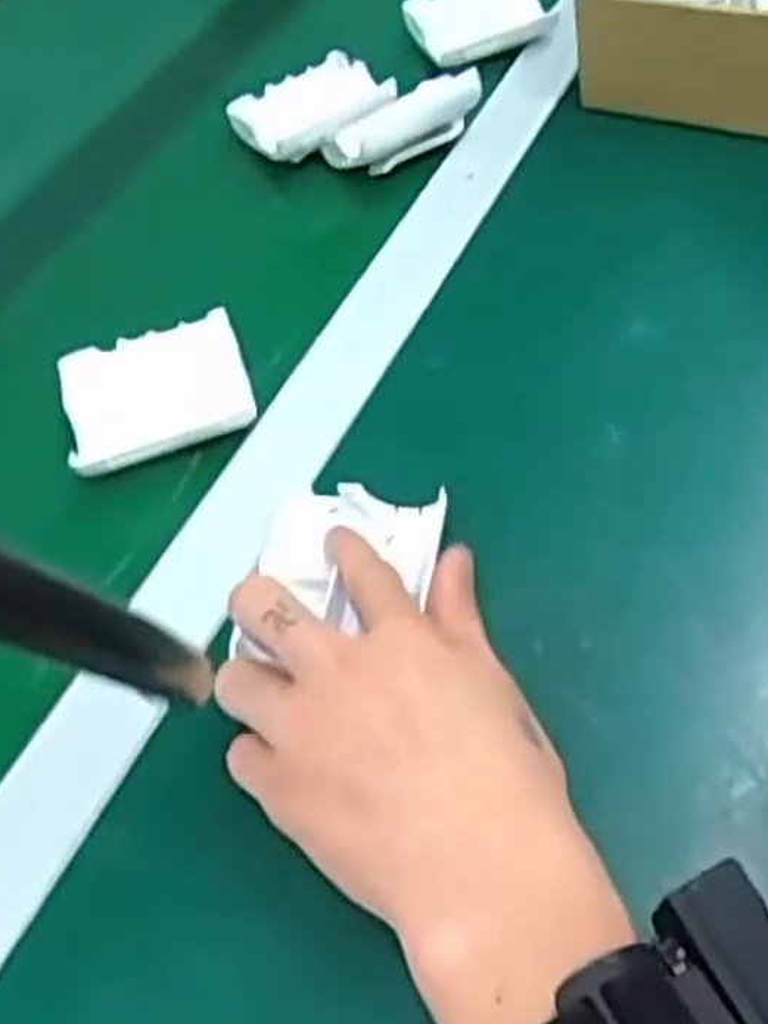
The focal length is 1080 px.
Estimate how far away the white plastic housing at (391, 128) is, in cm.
60.4
